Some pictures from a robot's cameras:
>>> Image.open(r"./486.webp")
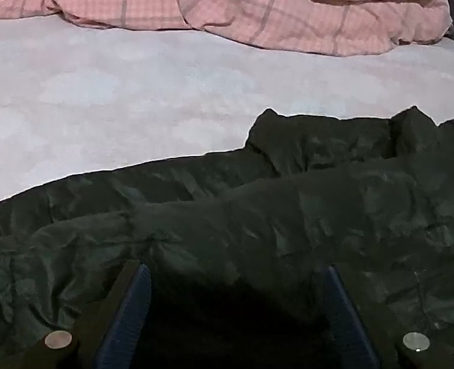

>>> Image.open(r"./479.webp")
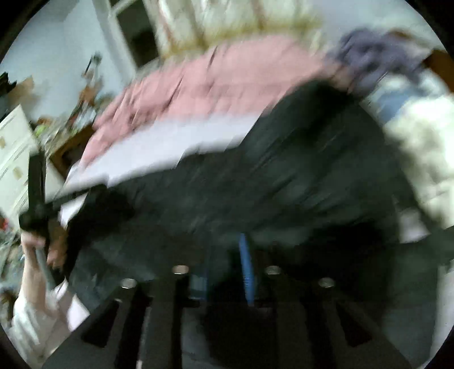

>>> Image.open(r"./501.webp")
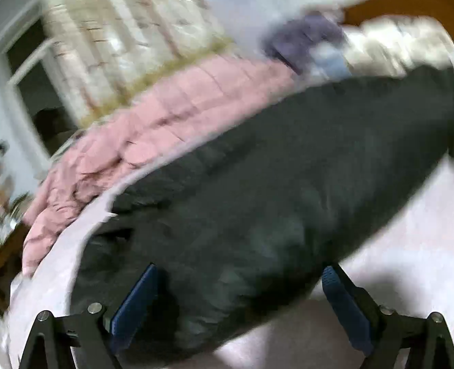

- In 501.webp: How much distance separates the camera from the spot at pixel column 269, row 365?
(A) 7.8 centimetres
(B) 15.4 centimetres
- A
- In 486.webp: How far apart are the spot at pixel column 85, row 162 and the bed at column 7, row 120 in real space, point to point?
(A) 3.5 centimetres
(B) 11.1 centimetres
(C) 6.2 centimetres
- B
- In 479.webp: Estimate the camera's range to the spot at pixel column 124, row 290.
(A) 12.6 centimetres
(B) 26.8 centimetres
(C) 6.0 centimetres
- C
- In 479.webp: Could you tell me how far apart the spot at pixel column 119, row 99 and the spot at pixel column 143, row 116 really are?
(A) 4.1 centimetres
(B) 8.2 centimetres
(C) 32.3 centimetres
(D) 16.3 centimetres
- C
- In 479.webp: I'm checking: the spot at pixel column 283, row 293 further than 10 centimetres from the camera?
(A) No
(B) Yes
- A
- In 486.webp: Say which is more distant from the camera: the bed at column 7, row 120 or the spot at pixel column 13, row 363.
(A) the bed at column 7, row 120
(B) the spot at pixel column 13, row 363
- A
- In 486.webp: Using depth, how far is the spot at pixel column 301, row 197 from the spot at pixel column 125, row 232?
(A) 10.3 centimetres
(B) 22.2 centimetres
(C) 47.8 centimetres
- A
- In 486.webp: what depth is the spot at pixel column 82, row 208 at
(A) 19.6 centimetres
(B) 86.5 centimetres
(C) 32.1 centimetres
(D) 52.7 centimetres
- A
